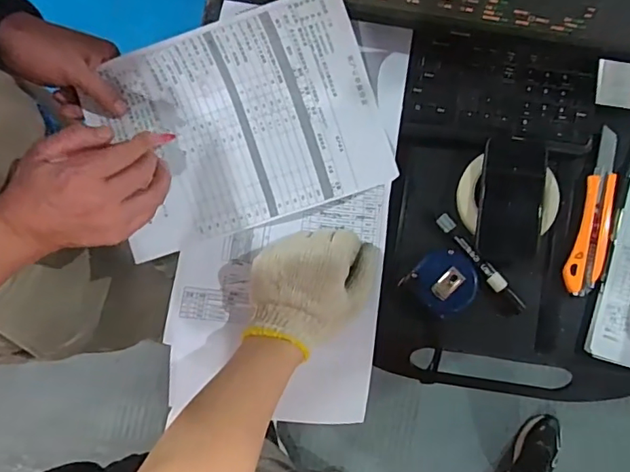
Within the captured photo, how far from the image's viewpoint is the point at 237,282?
1.868 ft

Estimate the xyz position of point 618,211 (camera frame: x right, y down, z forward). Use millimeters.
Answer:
(327, -27, 516)

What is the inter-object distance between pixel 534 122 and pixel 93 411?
4.572ft

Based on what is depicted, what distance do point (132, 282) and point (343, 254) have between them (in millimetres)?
358

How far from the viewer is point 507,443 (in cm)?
133.7

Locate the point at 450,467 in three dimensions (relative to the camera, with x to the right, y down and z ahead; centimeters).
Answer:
(35.9, 61.5, 131.4)

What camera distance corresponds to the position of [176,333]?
1.839 ft

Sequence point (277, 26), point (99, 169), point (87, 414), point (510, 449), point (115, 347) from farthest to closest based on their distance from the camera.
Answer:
point (87, 414) → point (510, 449) → point (115, 347) → point (277, 26) → point (99, 169)

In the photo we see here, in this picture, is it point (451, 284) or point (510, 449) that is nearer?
point (451, 284)

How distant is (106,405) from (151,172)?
3.825 ft

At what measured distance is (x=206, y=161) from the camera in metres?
0.577

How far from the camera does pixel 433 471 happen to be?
131.1 centimetres

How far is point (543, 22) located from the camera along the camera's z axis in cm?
46.8

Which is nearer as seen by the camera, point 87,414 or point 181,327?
point 181,327

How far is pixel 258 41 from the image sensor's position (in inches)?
21.33

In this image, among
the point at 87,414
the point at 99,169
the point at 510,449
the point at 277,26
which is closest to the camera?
the point at 99,169

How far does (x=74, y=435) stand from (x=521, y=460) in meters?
1.191

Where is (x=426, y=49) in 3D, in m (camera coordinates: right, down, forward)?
(0.122, -0.204, 0.552)

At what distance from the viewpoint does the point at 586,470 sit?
1384 mm

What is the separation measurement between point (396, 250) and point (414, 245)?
2.1cm

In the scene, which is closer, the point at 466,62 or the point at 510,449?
the point at 466,62

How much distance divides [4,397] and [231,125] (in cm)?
121.1

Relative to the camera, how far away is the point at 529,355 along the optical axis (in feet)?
1.692
